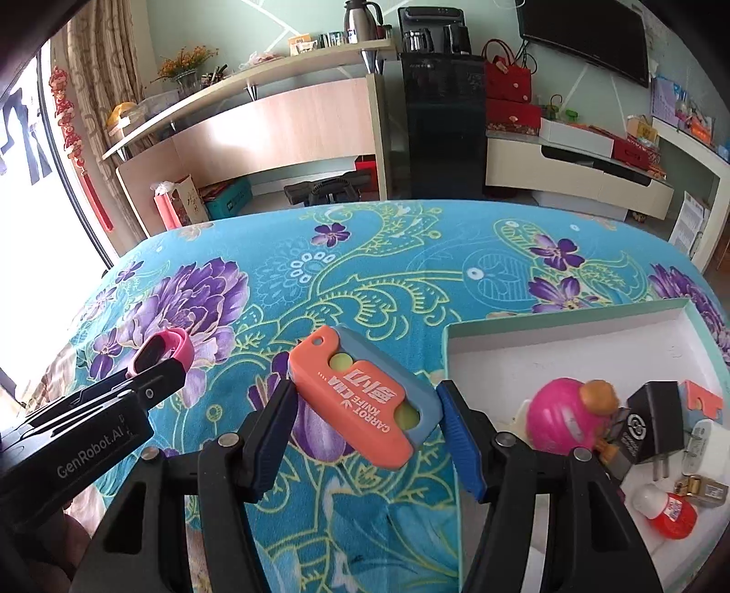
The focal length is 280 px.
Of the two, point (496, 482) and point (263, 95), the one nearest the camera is point (496, 482).
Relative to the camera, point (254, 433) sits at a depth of 80mm.
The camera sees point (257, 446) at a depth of 74mm.
